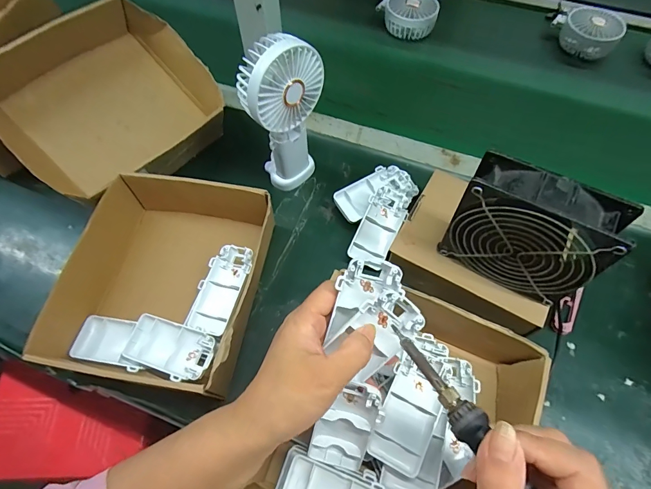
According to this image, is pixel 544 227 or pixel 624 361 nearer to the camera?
pixel 544 227

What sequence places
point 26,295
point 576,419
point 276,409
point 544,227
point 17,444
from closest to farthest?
point 276,409, point 544,227, point 576,419, point 26,295, point 17,444

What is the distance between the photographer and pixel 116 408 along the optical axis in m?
0.642

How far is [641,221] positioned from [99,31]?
0.737m

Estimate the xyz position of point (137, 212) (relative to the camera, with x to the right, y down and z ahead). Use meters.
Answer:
(-0.228, -0.039, 0.449)

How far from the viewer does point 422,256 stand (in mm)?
388

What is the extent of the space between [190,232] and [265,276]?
14.8cm

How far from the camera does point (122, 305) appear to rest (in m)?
0.435

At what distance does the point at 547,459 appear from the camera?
0.642 ft

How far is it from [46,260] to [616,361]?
2.124ft

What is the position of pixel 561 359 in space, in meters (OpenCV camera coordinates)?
(0.246, 0.120, 0.384)

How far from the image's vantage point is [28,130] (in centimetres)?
45.8

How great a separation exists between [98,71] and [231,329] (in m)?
0.414

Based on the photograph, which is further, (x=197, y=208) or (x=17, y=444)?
(x=17, y=444)

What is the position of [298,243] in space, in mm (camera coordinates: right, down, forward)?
(-34, -1, 453)

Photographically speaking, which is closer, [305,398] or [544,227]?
[305,398]

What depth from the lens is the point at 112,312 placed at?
0.426 m

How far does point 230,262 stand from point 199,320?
6.8 cm

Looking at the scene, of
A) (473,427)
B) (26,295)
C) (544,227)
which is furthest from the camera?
(26,295)

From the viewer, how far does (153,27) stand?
482 millimetres

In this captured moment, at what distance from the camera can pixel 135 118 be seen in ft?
1.695

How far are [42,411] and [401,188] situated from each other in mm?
697

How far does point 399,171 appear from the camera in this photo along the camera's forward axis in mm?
473
